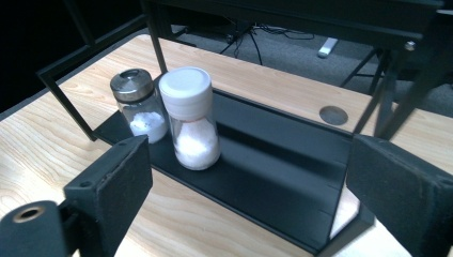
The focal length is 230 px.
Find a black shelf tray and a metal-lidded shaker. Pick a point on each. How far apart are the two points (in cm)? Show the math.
Black shelf tray: at (277, 161), depth ~ 33.8 cm
Metal-lidded shaker: at (137, 105), depth ~ 31.0 cm
Difference across the image ~ 20.9 cm
Depth difference = 33.8 - 31.0 = 2.8 cm
Total distance = sqrt(difference across the image**2 + depth difference**2) = sqrt(20.9**2 + 2.8**2) = 21.1 cm
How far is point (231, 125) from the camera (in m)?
0.389
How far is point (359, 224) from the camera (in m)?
0.161
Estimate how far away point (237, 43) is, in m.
1.913
